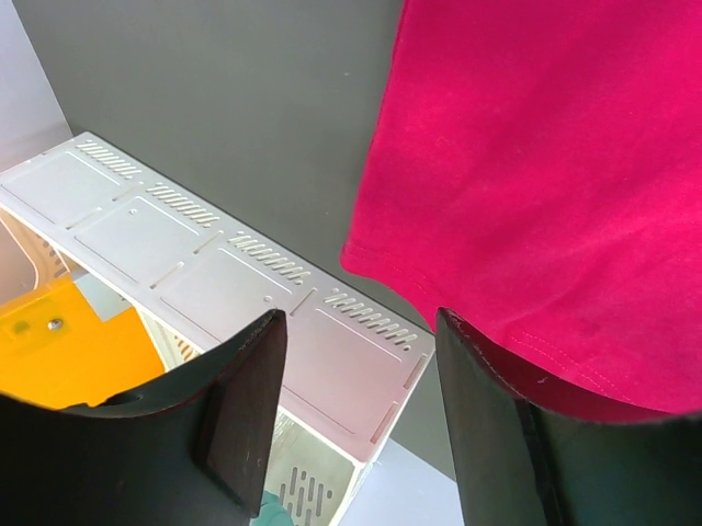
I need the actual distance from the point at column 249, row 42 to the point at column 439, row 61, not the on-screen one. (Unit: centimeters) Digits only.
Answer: 9.7
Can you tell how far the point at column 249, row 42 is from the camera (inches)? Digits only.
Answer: 7.8
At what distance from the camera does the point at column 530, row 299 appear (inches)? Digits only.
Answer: 7.6
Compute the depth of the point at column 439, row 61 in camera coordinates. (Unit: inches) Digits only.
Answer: 6.0
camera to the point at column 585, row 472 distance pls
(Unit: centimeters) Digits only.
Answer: 5.4
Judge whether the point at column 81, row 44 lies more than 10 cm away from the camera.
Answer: Yes.
